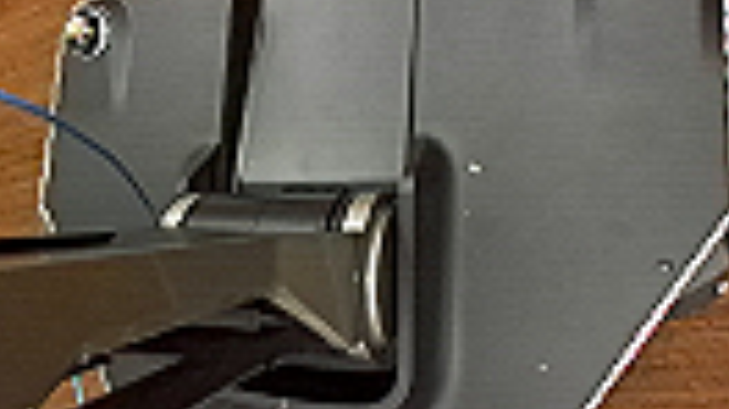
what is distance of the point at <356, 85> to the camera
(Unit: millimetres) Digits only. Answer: 481
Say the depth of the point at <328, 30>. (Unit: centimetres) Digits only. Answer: 50.1
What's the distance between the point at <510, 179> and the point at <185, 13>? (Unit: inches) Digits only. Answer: 14.8
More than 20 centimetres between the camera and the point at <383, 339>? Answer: Yes.
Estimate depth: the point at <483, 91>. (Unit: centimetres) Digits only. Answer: 39.6
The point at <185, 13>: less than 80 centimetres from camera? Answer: Yes.
